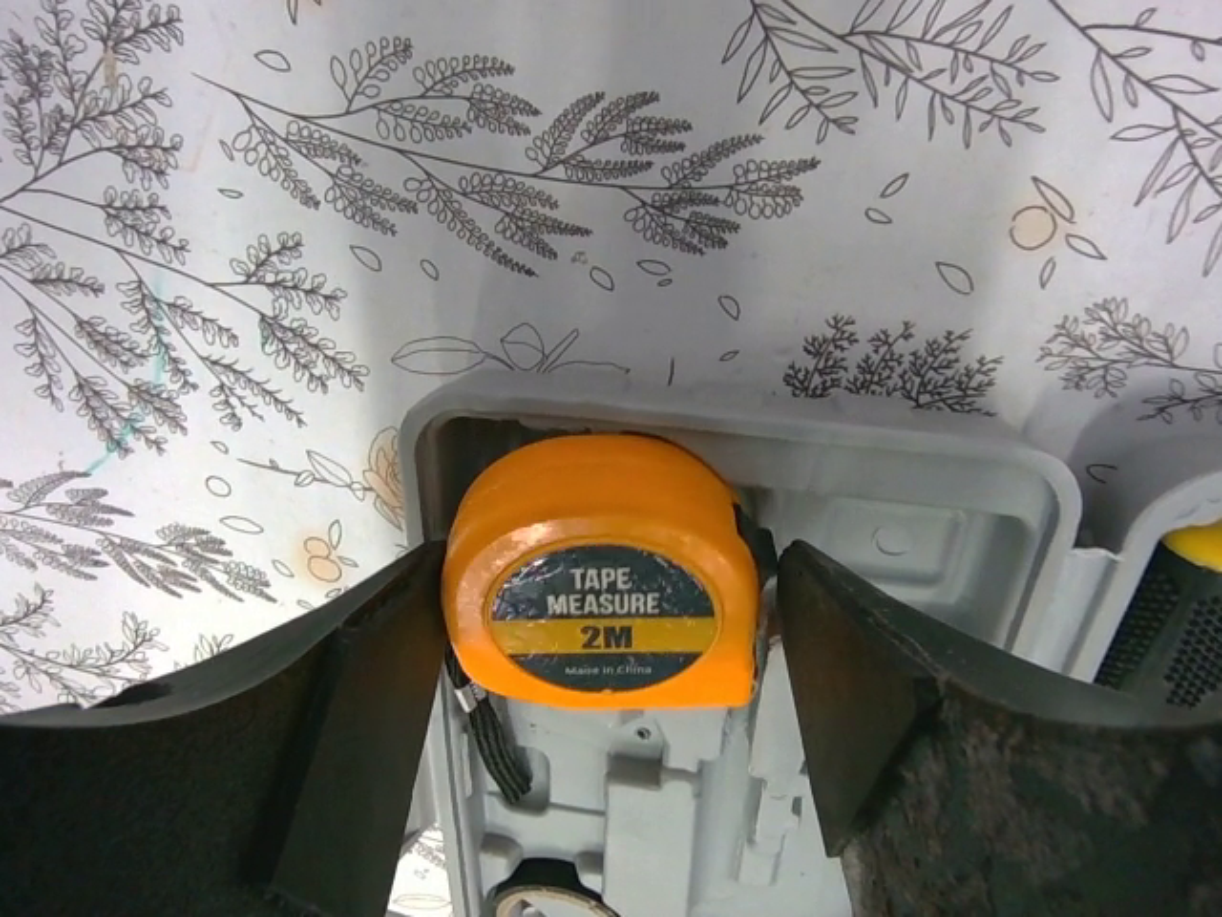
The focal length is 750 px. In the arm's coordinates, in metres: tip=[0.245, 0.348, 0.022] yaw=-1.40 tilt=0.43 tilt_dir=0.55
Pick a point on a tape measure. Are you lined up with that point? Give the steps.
Tape measure: pixel (600, 581)
Where the gripper would land: (614, 560)
Error right in the image ≈ 0.001 m
Error up in the image ≈ 0.008 m, ignoring height (the point only appears below the landing spot because of the viewpoint)
Image right, in the arm's axes = (cos(yaw), sin(yaw)) = (cos(-1.40), sin(-1.40)) = (0.170, -0.985)
Image up, in the arm's axes = (-sin(yaw), cos(yaw)) = (0.985, 0.170)
Move = error right × image right + error up × image up = 0.001 × (0.170, -0.985) + 0.008 × (0.985, 0.170) = (0.008, 0.000) m
Goal = tip + move = (0.245, 0.348) + (0.008, 0.000) = (0.253, 0.348) m
Length of the move = √(0.008² + 0.000²) = 0.008 m
Lined up (within 0.02 m)? 0.008 < 0.02, so yes
